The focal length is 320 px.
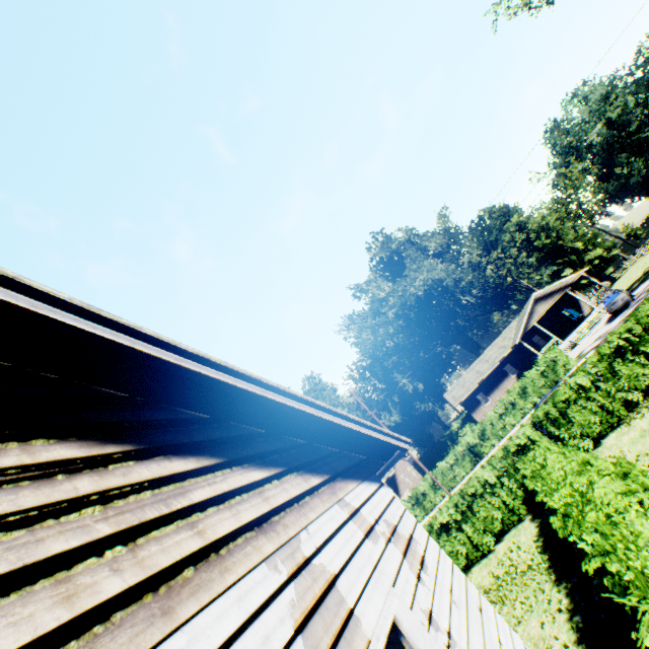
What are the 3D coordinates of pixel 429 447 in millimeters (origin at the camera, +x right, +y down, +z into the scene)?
(18668, 21915, 57719)

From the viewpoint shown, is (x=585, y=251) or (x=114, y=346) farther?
(x=585, y=251)

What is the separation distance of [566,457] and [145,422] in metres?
9.07

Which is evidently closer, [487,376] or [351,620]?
[351,620]

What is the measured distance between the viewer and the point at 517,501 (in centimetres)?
1227

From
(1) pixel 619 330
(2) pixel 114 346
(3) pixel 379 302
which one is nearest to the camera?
(2) pixel 114 346

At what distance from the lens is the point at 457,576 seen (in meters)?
4.56

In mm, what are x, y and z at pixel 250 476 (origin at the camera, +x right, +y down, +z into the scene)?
(-708, 1460, 3125)

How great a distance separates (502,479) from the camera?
12.6 metres

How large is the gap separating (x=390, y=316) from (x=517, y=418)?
119 ft

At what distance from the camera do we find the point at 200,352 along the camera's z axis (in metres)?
3.04

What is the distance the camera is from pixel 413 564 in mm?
3955

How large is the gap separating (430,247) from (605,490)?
227 ft

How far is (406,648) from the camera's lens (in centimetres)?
467

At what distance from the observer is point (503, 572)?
10305 mm

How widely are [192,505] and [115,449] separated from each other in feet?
2.23

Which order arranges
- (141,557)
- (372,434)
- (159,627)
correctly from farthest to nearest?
(372,434)
(141,557)
(159,627)

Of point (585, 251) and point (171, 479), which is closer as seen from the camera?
point (171, 479)

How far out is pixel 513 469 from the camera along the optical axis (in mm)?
12609

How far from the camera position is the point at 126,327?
2.52 meters

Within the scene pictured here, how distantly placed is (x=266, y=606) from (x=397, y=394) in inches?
2296

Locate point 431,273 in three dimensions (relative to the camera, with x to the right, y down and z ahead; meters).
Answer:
(18.43, -8.82, 55.91)

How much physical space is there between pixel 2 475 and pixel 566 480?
766 centimetres
